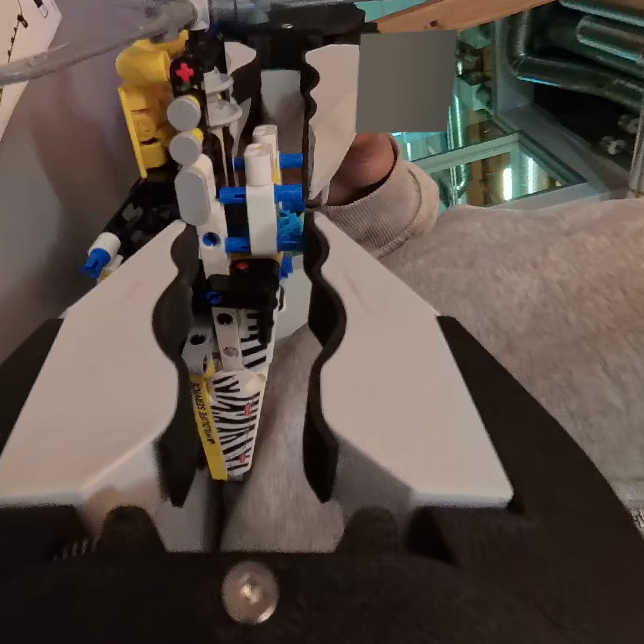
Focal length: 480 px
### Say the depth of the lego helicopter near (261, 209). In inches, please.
Roughly 5.2 inches.

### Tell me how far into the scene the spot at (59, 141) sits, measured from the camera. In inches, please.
Roughly 7.0 inches.

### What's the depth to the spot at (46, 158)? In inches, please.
Roughly 6.6 inches.

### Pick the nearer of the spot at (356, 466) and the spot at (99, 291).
The spot at (356, 466).

